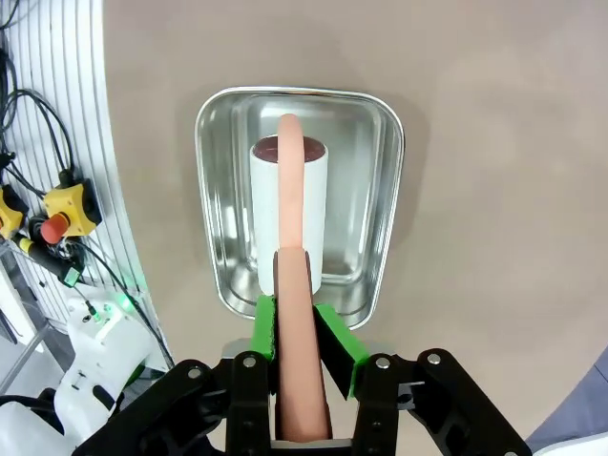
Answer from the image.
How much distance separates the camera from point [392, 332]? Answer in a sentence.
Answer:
The estimated depth of point [392, 332] from the camera is 34.0 centimeters.
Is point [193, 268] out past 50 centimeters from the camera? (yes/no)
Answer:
No
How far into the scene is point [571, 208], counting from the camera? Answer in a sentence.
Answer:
Point [571, 208] appears at a camera distance of 24.1 centimeters.
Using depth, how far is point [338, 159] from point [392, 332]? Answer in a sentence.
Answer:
The straight-line distance between point [338, 159] and point [392, 332] is 19.1 centimeters.
